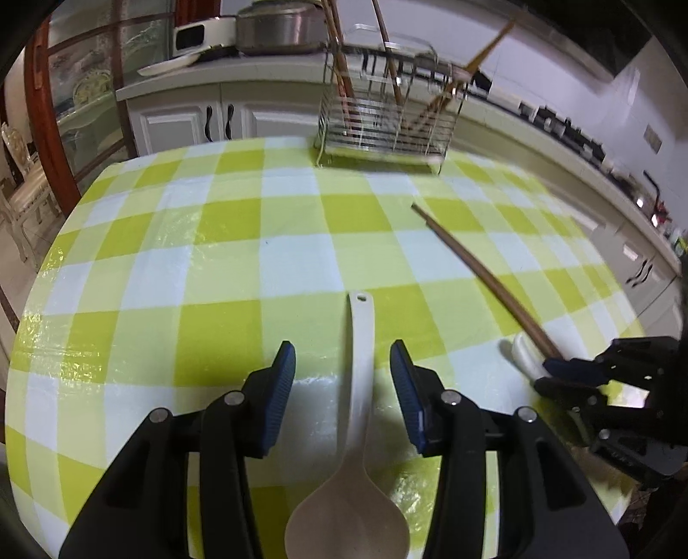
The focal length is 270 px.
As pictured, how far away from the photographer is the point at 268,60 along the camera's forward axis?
0.405 meters

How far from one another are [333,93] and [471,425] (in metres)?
0.309

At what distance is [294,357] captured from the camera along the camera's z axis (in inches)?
4.83

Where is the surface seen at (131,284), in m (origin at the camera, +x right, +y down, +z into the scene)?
(-0.163, 0.001, 0.157)

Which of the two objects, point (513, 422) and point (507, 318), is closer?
point (513, 422)

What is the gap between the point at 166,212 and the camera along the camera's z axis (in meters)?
0.209

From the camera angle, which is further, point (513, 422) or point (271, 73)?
point (271, 73)

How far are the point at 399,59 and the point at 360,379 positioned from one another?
267 millimetres

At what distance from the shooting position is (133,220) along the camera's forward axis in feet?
0.651

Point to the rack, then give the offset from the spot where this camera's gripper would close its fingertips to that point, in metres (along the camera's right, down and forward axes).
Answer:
[387, 125], offset (0.047, -0.202, 0.112)

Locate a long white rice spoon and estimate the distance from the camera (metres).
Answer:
(359, 413), 0.124 metres

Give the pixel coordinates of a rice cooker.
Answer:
[280, 26]

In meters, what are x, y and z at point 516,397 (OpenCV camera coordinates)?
(0.120, 0.079, 0.144)

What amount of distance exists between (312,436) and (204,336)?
8.7 cm

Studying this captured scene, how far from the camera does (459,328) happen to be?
0.568 feet

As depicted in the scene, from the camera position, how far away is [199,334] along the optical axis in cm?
14.5

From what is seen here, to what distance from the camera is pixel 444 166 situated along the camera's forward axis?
341 millimetres

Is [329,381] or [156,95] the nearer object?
[329,381]

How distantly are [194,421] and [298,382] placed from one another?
0.238 ft

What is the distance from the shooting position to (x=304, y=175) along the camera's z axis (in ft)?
0.879
